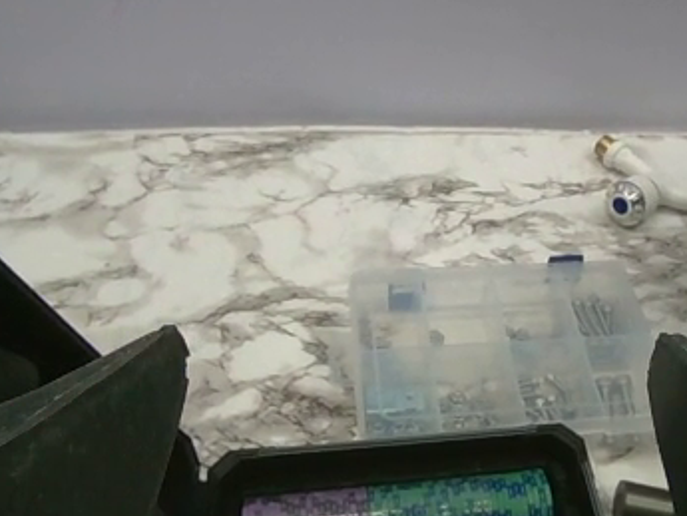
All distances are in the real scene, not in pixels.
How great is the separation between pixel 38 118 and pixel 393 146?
31.3cm

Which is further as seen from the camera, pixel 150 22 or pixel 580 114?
pixel 580 114

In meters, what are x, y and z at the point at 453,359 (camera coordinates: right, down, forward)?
(0.072, 0.066, 0.506)

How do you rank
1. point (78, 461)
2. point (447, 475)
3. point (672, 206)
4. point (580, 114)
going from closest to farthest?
point (78, 461)
point (447, 475)
point (672, 206)
point (580, 114)

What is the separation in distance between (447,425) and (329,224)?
0.742 ft

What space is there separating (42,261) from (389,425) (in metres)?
0.307

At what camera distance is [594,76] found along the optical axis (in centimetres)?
68.8

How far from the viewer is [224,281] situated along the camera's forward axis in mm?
602

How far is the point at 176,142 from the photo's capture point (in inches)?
28.23

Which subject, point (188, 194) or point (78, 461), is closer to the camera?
point (78, 461)

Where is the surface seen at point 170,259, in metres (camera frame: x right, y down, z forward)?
(-0.130, 0.001, 0.617)

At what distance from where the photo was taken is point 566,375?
0.499m

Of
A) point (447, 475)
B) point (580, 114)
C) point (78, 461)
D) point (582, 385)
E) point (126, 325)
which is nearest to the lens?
point (78, 461)

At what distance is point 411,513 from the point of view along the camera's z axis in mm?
423

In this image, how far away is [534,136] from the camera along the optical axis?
72.1 centimetres

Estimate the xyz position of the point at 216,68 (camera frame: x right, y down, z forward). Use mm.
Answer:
(-107, -162, 689)

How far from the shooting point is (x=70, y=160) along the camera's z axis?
0.700 m

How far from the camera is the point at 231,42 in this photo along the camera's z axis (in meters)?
0.670

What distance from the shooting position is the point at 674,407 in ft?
0.417

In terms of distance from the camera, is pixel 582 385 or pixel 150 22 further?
pixel 150 22

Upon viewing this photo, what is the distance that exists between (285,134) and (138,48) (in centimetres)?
14.2

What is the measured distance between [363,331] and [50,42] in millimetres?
371

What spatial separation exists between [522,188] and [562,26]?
5.62 inches
